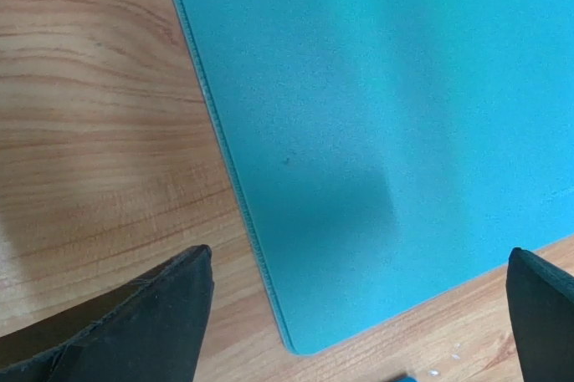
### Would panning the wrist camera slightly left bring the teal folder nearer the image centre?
no

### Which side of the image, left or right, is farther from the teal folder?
left

